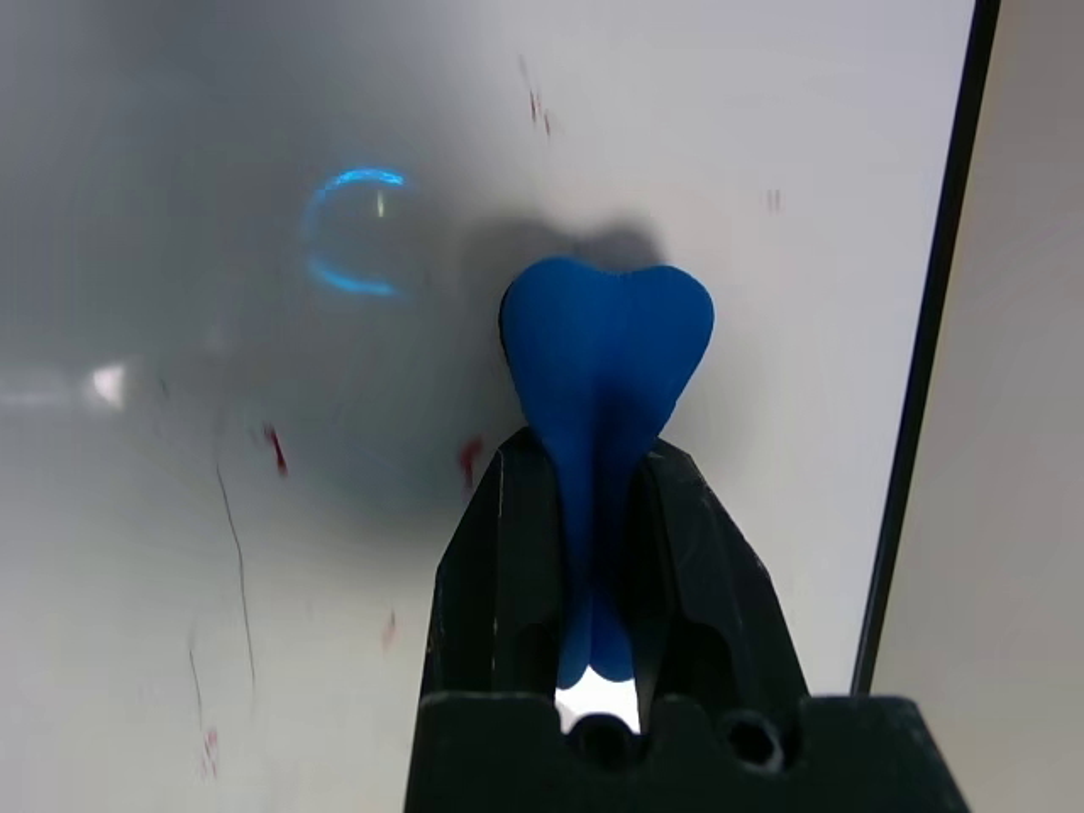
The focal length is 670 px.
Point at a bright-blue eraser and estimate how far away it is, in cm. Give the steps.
Position in the image: (602, 365)
Endpoints: (607, 271), (607, 676)
Size in pixels = 676 - 271 = 405 px
Actual size ≈ 6.9 cm
Depth = focal length * actual size / size in pixels = 670 * 6.9 / 405 = 11.4 cm
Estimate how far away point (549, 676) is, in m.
0.079
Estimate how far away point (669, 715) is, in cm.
6.3
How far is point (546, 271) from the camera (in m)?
0.107
